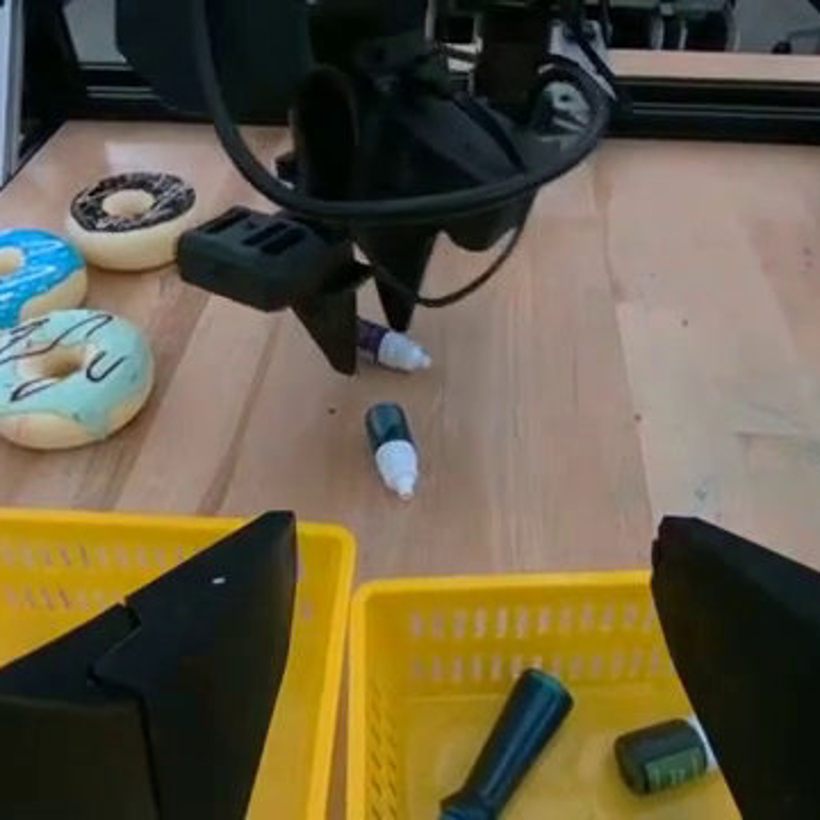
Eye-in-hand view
Ignoring sideways offset, the purple bottle at (x=397, y=354) is ahead of the fingertips along the tool axis by 27.1 centimetres.
Taken left-right from the claw, the green bottle at (x=390, y=445) is located 1.5 centimetres left.
The scene depth at the green bottle at (x=390, y=445) is 32.6 centimetres.
With respect to the fingers, the purple bottle at (x=397, y=354) is located on the left.
